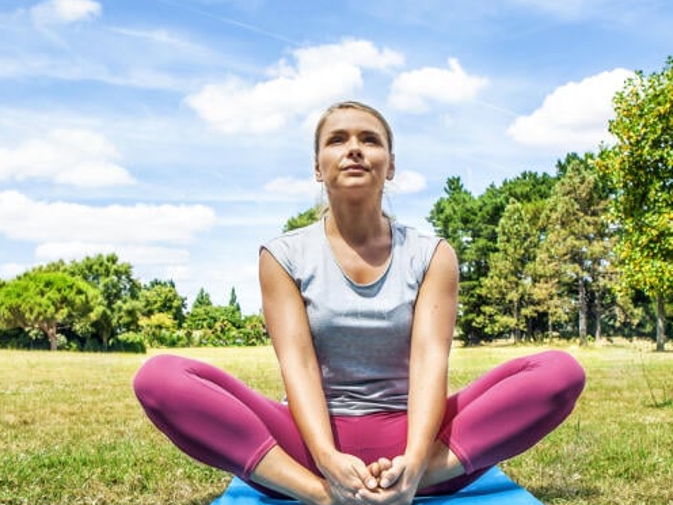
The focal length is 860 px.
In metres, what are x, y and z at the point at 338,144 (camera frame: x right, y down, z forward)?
(0.01, -0.46, 3.70)

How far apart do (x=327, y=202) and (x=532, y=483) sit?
2.16 meters

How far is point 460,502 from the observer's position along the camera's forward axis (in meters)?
3.46

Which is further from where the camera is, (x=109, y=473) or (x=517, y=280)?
(x=517, y=280)

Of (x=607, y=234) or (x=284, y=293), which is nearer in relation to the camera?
(x=284, y=293)

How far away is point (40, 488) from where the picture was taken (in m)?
4.86

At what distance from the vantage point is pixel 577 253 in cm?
4309

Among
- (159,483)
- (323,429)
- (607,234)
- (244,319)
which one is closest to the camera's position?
(323,429)

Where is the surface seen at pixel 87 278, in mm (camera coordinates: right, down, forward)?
(-15107, 1628, 52704)

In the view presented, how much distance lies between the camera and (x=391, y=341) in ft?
12.1

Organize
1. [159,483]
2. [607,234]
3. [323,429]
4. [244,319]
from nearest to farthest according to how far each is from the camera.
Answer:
1. [323,429]
2. [159,483]
3. [607,234]
4. [244,319]

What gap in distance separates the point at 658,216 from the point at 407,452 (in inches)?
1067

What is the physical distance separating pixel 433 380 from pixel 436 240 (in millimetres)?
697

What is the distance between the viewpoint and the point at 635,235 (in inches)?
1141

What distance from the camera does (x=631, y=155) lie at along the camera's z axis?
93.2ft

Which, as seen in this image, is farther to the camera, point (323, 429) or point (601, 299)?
point (601, 299)

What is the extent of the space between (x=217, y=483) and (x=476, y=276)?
158ft

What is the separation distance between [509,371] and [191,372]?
1.34m

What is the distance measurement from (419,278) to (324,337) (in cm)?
48

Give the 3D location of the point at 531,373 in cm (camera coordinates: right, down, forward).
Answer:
(80, 50, 350)

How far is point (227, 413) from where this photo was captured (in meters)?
3.39

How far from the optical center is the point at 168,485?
5.01m

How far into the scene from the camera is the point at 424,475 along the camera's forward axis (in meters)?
3.53
